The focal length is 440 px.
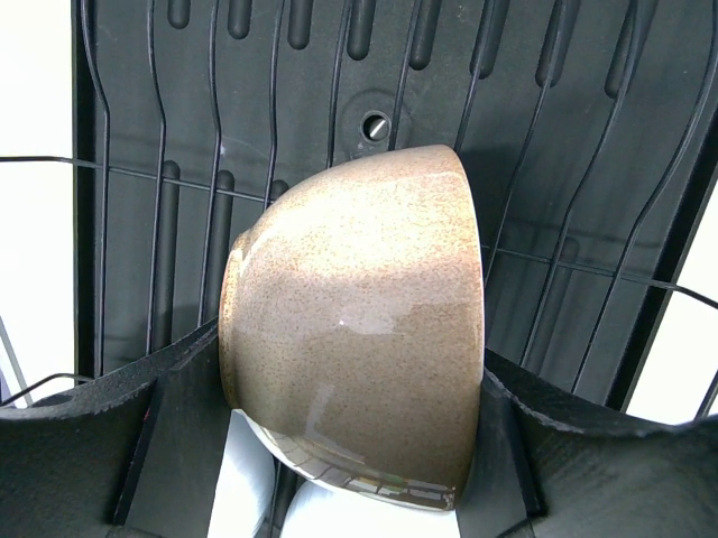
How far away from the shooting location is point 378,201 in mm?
105

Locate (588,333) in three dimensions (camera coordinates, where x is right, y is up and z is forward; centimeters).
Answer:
(11.8, -3.1, 22.3)

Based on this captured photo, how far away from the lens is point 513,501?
0.075 meters

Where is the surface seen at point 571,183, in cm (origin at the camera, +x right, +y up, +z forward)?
(10.2, 4.2, 20.8)

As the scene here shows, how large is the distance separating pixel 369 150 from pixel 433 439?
0.159m

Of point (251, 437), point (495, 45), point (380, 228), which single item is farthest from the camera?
point (251, 437)

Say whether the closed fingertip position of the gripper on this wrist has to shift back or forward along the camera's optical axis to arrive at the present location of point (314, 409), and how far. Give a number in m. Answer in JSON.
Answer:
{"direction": "back", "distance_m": 0.049}

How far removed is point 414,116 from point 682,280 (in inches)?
5.90

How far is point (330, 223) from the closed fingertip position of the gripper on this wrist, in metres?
0.053

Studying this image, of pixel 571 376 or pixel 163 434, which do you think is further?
pixel 571 376

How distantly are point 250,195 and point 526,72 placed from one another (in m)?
0.147

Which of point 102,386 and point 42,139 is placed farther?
point 42,139

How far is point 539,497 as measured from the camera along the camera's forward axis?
66 millimetres

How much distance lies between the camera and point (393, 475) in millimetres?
100

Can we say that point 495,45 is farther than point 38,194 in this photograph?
No

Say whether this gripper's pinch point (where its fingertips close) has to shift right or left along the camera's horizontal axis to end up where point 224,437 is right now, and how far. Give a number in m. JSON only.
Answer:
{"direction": "left", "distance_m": 0.031}

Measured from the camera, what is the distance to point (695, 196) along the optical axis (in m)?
0.196

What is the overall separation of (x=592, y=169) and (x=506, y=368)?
0.146m

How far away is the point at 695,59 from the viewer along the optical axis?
0.186 meters

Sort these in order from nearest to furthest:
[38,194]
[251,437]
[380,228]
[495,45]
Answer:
[380,228] < [495,45] < [251,437] < [38,194]

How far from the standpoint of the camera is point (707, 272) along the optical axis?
202mm

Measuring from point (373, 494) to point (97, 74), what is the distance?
23.2 centimetres

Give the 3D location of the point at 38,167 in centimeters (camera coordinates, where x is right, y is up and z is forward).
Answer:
(-18.0, 5.9, 24.6)

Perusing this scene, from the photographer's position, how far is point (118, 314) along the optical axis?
0.256 m

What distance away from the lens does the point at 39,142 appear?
0.793 feet

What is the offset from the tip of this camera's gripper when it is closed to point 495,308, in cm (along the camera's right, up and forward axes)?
(7.8, -0.2, 7.9)
